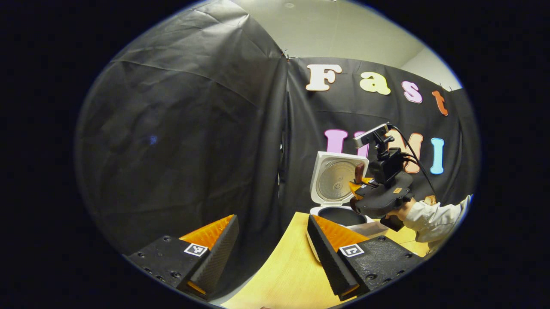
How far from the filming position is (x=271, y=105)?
2.548ft

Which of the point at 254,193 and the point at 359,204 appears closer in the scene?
the point at 359,204

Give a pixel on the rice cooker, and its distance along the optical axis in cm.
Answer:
[339,214], 49.0 cm

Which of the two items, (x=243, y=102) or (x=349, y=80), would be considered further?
(x=349, y=80)

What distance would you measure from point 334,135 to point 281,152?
380mm

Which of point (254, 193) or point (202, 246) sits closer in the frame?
point (202, 246)

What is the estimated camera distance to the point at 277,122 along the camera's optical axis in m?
0.81

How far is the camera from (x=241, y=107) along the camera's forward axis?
1.524 feet

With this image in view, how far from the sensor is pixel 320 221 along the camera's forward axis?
0.402ft

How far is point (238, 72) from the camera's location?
0.39 m

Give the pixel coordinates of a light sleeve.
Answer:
(431, 214)

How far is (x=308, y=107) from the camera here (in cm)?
89.8

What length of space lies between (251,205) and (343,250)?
2.292 feet

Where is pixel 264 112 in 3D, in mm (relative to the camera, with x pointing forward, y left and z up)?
(688, 52, 265)

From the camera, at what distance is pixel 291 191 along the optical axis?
2.968 ft

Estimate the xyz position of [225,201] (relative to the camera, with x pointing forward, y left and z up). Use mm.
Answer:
(453, 176, -183)

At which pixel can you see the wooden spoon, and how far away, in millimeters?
(358, 171), 245 millimeters

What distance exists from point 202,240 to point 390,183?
1.073 feet

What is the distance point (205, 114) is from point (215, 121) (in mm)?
44

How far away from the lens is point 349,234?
8.6 centimetres
